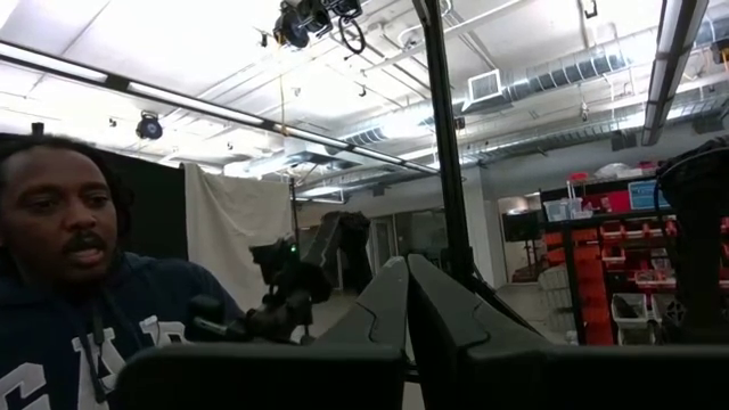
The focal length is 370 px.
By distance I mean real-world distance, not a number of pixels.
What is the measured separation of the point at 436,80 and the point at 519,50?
3.19 m

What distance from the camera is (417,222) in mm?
4867

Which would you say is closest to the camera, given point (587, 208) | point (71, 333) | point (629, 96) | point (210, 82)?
point (71, 333)

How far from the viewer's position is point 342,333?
0.06 meters

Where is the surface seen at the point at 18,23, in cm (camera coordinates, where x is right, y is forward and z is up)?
(-242.7, 257.7, 129.1)

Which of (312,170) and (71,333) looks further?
(312,170)

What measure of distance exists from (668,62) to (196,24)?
368.7 cm

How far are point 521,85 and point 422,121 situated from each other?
3.568ft

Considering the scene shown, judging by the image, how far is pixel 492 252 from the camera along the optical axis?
4855mm

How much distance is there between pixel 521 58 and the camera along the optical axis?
3588mm

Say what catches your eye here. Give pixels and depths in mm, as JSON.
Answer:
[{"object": "person", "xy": [79, 284], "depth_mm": 531}]

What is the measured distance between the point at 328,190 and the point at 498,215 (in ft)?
7.56

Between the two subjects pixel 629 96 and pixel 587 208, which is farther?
pixel 629 96

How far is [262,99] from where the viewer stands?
12.433 ft

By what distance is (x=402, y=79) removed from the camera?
12.459 feet

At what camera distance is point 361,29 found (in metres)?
3.15

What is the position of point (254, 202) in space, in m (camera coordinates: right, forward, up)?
(-0.874, 2.888, 0.048)

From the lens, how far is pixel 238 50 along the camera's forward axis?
10.270 feet
